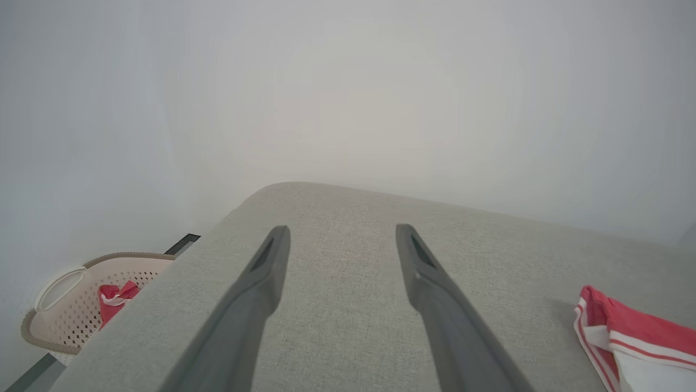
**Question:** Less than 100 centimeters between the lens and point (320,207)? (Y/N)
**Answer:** Y

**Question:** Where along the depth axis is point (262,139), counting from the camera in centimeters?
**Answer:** 61.9 centimeters

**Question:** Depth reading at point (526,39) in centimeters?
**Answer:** 40.7 centimeters

